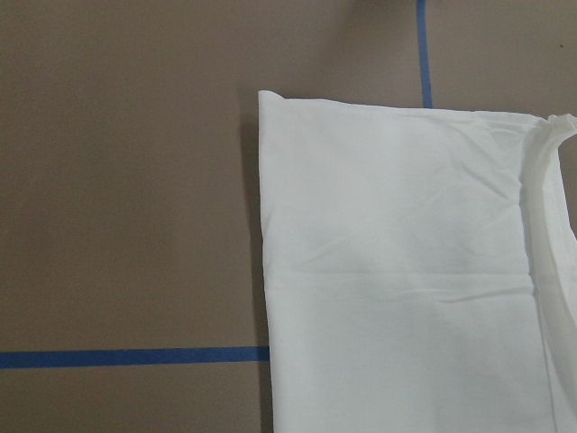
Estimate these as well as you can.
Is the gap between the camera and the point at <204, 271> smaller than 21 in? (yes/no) yes
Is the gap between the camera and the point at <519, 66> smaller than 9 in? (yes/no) no
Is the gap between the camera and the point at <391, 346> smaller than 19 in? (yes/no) yes
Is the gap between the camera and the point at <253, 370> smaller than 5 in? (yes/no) no
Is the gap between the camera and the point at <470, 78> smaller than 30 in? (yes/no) yes
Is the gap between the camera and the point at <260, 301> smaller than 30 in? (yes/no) yes
